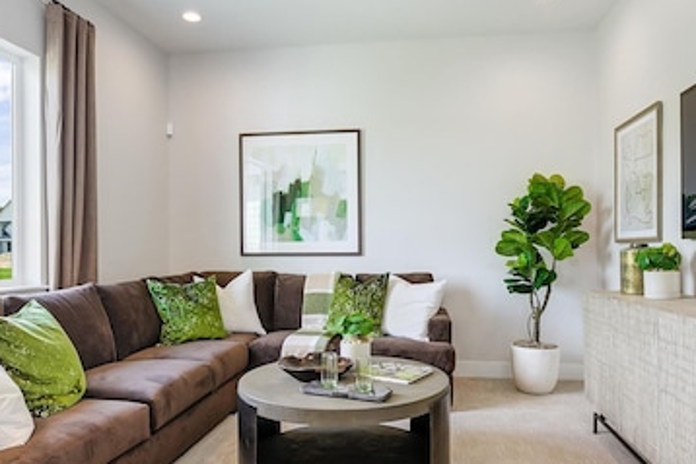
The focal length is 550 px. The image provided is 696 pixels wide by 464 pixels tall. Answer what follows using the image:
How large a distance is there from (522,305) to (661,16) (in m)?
2.35

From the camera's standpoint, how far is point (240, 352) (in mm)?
3678

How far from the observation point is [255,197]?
16.3 feet

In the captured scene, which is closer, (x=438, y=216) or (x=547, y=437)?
(x=547, y=437)

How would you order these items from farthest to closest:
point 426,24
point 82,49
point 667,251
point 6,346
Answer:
point 426,24
point 82,49
point 667,251
point 6,346

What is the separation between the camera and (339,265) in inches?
192

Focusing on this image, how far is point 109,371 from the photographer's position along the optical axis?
286 centimetres

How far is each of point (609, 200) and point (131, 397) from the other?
3.66 meters

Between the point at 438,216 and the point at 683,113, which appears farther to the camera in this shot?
the point at 438,216

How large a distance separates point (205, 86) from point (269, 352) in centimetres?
265

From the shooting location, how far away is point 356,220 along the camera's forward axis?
15.8 feet

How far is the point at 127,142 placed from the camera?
4.40 m

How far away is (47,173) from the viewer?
349cm

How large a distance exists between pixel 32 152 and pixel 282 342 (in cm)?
205

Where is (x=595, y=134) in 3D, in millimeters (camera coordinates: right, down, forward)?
(2056, -797, 4584)

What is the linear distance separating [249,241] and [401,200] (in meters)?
1.42

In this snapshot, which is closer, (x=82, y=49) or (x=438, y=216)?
(x=82, y=49)

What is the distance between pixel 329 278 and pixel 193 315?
1.13 metres

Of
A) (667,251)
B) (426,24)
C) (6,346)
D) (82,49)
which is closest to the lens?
(6,346)

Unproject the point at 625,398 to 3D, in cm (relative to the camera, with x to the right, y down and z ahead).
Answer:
(137, 83, 268)

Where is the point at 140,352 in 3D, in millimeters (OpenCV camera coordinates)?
(-1338, 784, 3499)

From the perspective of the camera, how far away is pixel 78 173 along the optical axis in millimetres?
3584

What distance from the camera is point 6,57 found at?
134 inches
